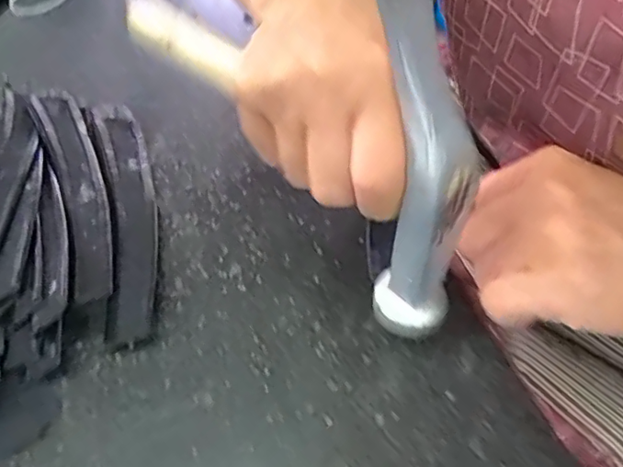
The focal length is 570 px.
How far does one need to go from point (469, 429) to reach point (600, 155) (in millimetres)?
130

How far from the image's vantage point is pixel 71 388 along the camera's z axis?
0.24 metres

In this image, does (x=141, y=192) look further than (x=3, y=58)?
No

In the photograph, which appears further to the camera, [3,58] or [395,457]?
[3,58]

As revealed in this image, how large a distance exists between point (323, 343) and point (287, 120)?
9.7 cm

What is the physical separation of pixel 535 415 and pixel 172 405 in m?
0.14

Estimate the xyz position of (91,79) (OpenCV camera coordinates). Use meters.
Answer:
(-0.194, -0.136, 0.505)

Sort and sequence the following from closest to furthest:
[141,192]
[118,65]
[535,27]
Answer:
[535,27] < [141,192] < [118,65]

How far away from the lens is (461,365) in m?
0.24

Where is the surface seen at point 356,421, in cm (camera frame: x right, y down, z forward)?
(1.8, 7.3, 22.3)

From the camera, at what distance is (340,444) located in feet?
0.71

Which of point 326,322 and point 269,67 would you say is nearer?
point 269,67

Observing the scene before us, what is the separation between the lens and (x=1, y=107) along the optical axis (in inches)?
13.64

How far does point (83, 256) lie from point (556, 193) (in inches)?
8.25

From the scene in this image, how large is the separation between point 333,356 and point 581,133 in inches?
5.77

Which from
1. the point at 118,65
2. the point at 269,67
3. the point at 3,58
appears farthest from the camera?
the point at 118,65

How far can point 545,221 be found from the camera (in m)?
0.21

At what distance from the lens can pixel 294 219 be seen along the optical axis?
29.7 centimetres

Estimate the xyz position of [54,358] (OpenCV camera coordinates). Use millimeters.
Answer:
(-108, 53, 242)

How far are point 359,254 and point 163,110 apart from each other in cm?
16.7

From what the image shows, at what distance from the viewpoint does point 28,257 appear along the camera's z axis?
0.865 ft

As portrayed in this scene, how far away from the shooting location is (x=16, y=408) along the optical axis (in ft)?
0.75

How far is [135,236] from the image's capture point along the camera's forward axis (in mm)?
288
